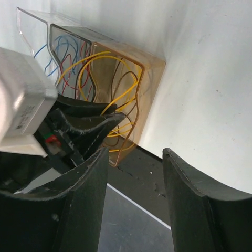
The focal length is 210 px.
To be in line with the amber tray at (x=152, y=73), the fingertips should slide 0.9 inches right.
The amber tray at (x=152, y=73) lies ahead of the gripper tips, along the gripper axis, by 5.5 inches.
